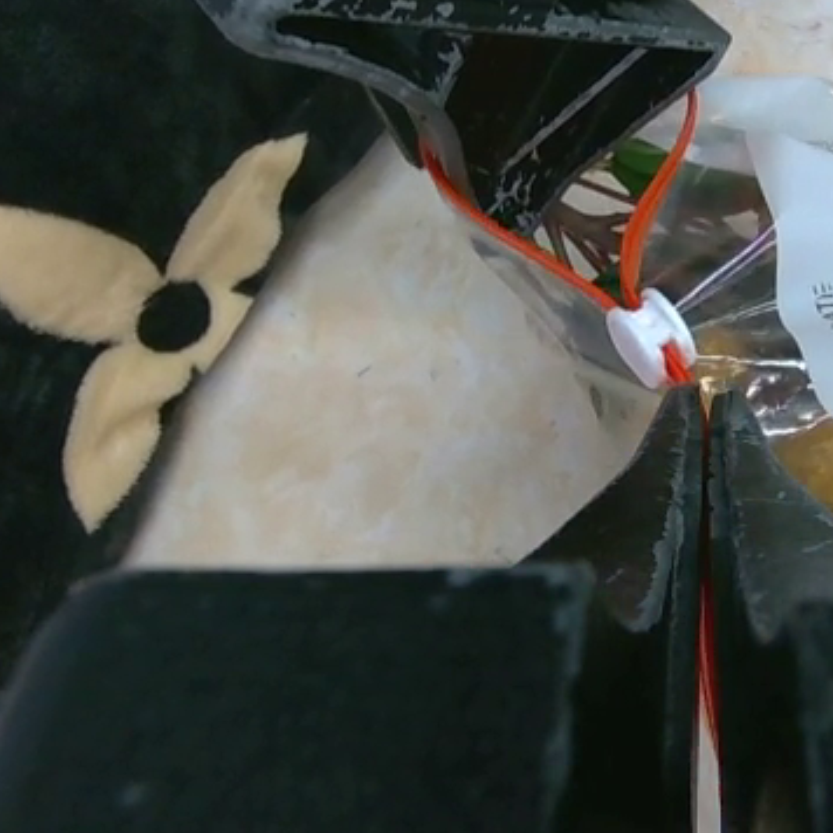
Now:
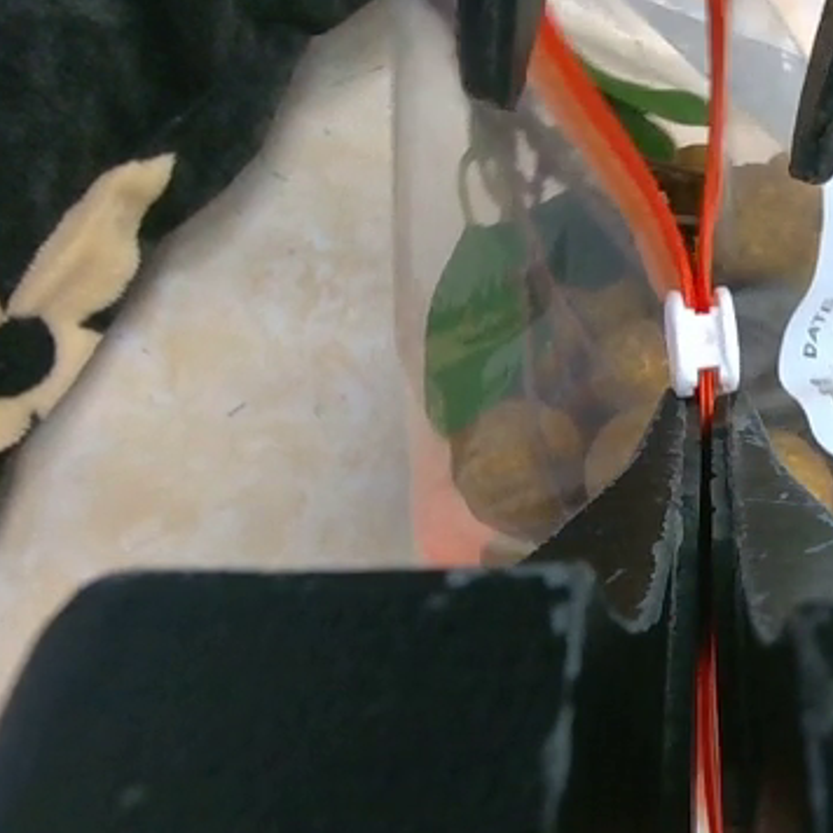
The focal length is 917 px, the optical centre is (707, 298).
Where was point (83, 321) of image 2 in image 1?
[234, 286]
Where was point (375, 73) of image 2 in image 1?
hidden
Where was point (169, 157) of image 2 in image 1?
[302, 136]
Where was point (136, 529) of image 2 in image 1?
[277, 476]
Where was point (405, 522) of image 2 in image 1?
[507, 485]
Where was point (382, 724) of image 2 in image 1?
on the gripper
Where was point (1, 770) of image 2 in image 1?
on the gripper
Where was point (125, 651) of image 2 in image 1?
on the gripper
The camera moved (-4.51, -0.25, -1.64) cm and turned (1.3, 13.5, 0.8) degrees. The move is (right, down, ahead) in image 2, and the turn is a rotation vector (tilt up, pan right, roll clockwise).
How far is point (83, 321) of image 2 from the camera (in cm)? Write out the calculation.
Same point in image 1: (234, 286)
Lens distortion: too large to triangulate
Depth ≈ 33.0 cm
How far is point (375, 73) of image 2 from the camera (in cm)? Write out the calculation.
Same point in image 1: hidden, so can't triangulate
Depth ≈ 40.5 cm
